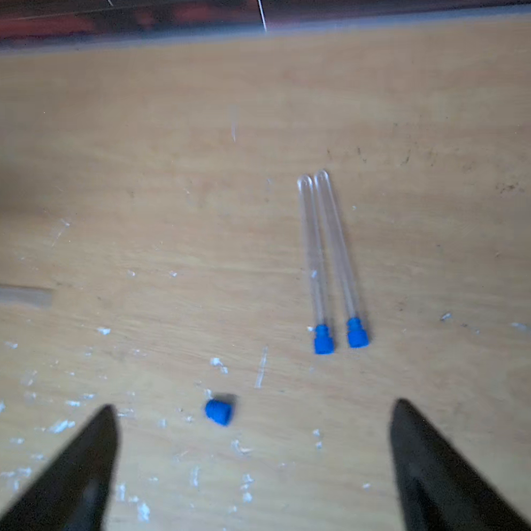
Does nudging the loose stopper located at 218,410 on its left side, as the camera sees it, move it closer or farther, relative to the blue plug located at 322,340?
closer

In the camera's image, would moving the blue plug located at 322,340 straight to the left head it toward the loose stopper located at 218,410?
yes

